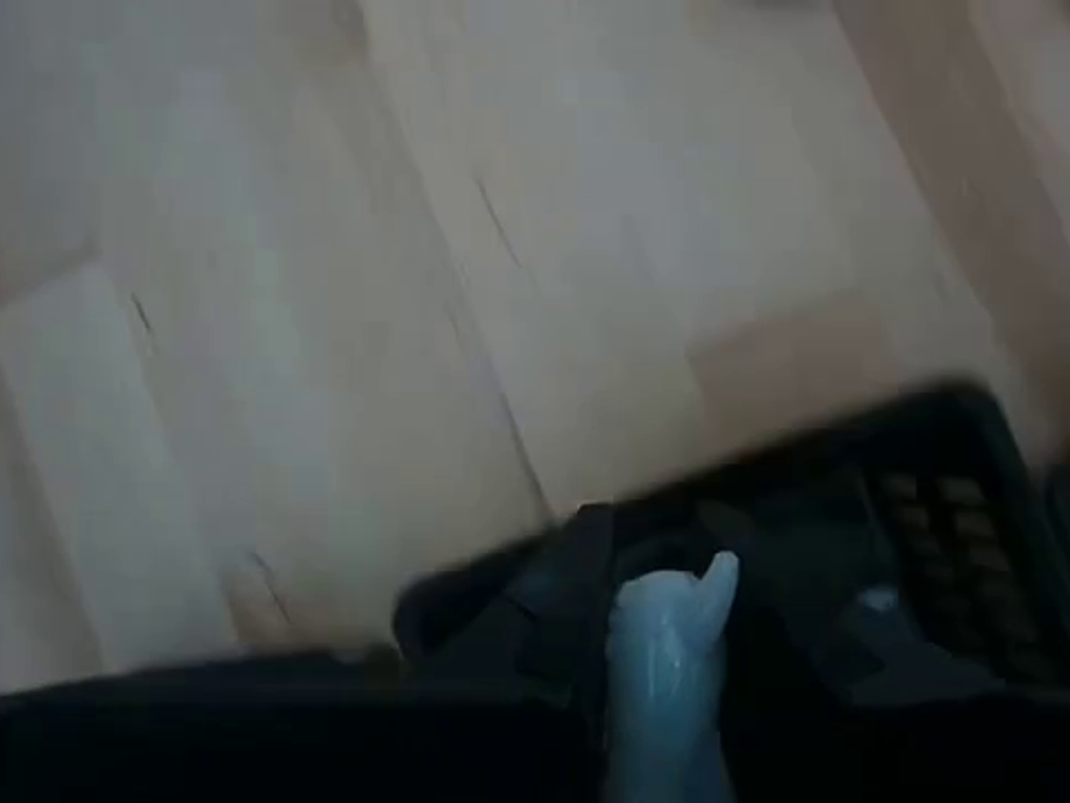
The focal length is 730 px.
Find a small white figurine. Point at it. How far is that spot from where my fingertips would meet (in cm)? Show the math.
Where the fingertips would meet: pixel (655, 527), depth ≈ 10.9 cm
Small white figurine: pixel (674, 605), depth ≈ 8.2 cm
Ahead = object depth − fingertip depth = 8.2 − 10.9 = -2.7 cm
Right of the fingertips ≈ -0.1 cm
Down from the fingertips ≈ 0.4 cm
Straight-line distance = √(ahead² + right² + down²) = √((-2.7)² + (-0.1)² + 0.4²) = 2.7 cm
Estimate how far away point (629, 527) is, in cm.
14.6
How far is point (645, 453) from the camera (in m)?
0.177
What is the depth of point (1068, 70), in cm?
16.7
